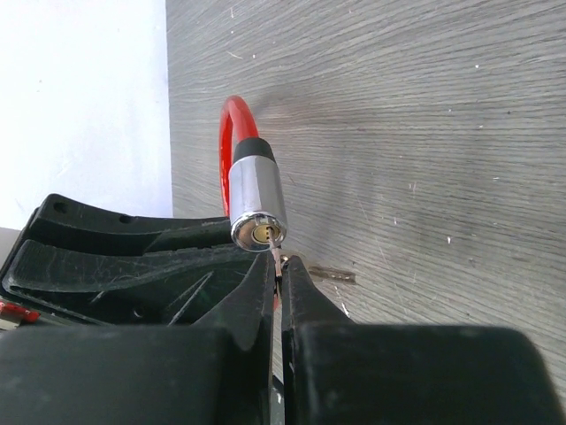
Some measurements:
Question: Less than 50 cm between the lens and pixel x=386, y=282? Yes or no?
Answer: Yes.

Question: How much more depth does pixel x=51, y=60 have than pixel x=138, y=251? Reply in plain English.
Answer: The depth gap between pixel x=138, y=251 and the farther pixel x=51, y=60 is 36.3 cm.

Question: dist pixel x=340, y=23 to pixel x=19, y=243? Reply in plain English.
Answer: The straight-line distance between pixel x=340, y=23 and pixel x=19, y=243 is 21.5 cm.

Question: Depth reading at pixel x=340, y=23? Reply in plain English.
Answer: In camera coordinates, pixel x=340, y=23 has a depth of 23.6 cm.

